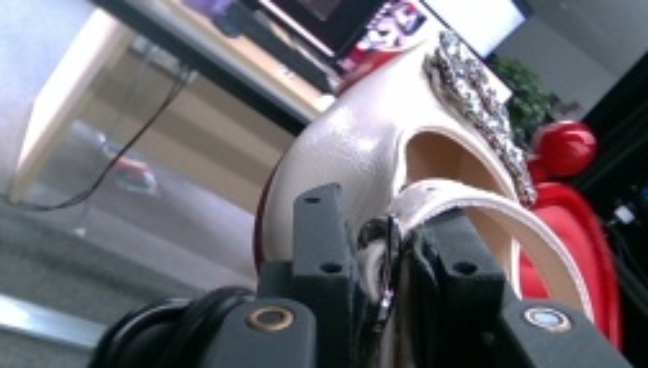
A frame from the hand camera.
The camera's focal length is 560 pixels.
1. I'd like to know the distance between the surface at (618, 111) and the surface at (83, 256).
I'd say 1.48 metres.
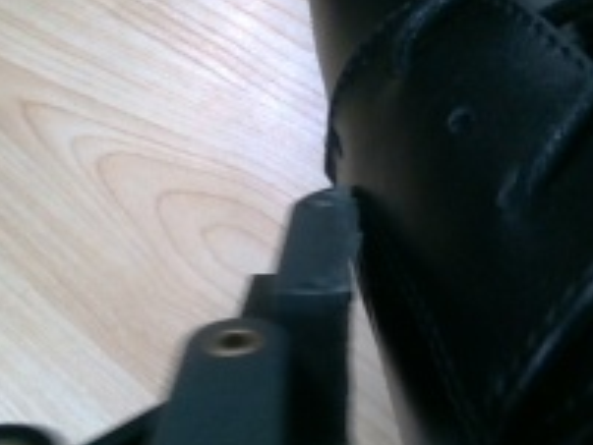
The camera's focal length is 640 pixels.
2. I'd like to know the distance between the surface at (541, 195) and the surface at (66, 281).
I'd say 0.17 metres.
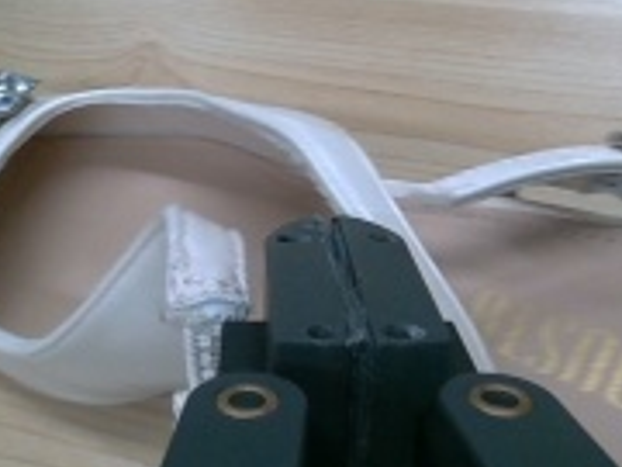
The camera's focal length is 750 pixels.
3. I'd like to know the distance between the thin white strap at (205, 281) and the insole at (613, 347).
I'd say 0.08 metres.
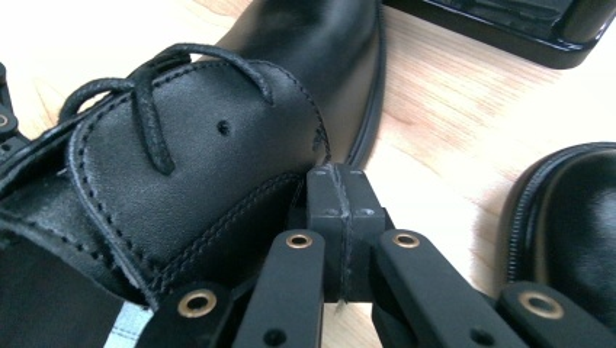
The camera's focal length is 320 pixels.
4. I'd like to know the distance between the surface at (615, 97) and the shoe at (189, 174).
I'd say 0.19 metres.
